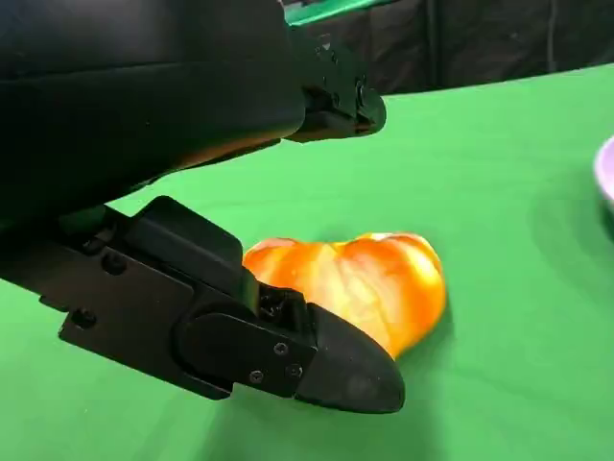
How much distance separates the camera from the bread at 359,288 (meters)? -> 0.144 m
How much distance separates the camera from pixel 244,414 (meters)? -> 0.159 m
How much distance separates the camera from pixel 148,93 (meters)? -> 0.062 m
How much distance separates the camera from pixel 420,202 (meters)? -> 0.269 m
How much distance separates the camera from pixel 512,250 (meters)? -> 0.204 m
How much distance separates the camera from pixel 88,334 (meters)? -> 0.077 m
